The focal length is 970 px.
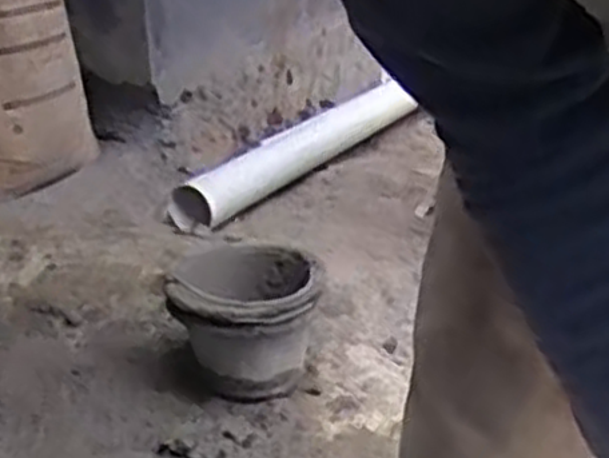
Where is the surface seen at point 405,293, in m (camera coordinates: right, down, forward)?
(0.213, 0.135, 2.030)

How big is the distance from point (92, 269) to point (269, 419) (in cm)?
74.4

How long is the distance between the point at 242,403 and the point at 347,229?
0.960m

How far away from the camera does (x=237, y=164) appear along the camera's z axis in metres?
2.533

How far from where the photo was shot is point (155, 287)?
2052 mm

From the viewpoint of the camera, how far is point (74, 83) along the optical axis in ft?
8.315

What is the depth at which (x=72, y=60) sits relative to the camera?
8.239 feet

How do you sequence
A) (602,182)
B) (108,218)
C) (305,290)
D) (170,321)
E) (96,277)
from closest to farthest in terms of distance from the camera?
(602,182) < (305,290) < (170,321) < (96,277) < (108,218)

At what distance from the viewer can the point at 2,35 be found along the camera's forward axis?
2300 millimetres

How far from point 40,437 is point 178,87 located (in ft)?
4.604

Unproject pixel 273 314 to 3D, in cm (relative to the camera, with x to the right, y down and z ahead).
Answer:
(-4.8, 13.1, 148.9)

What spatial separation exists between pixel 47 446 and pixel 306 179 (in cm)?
133.3

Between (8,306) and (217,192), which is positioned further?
(217,192)

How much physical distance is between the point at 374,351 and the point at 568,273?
1.407 meters

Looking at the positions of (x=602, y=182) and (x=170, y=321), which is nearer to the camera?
(x=602, y=182)

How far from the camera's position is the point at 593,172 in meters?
0.412

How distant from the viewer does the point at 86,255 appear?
7.162 feet

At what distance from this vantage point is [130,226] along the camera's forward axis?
2.350 m

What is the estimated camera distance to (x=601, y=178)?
1.355 feet

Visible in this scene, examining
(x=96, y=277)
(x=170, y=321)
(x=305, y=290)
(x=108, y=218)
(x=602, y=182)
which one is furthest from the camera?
(x=108, y=218)

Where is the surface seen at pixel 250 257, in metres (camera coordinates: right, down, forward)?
(-0.092, 0.048, 1.669)

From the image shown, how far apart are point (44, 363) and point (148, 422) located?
32.6 cm

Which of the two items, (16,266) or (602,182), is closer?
(602,182)
